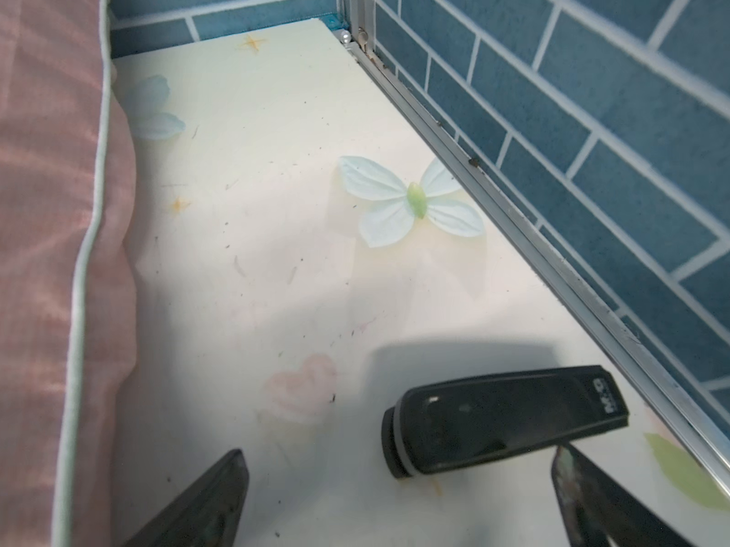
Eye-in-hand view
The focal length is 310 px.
Guess how far the spot at pixel (572, 362) is from the lens. [millimeters] Number only.
166

Tell me the distance from the viewpoint to the spot at pixel (51, 446). [millimeters] Number only.
98

distance from the spot at pixel (320, 98) to the black stapler at (503, 416)? [millimeters] Number only.
274

